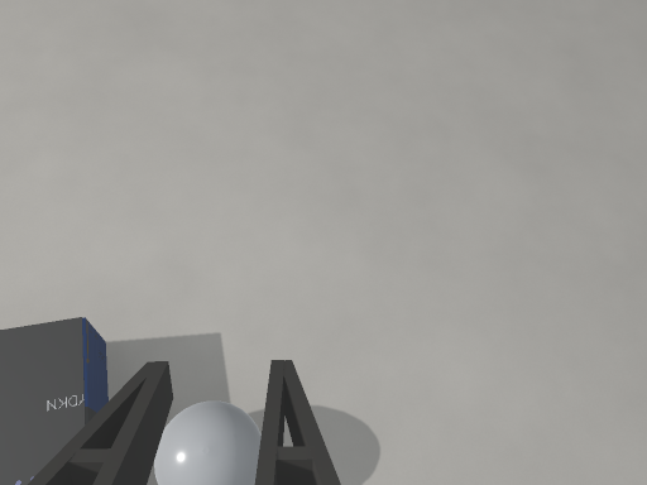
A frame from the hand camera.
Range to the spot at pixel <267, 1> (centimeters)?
37.0cm.
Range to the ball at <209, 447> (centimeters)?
20.0cm.
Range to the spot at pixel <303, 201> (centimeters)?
30.2cm.
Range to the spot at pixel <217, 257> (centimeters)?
28.1cm.
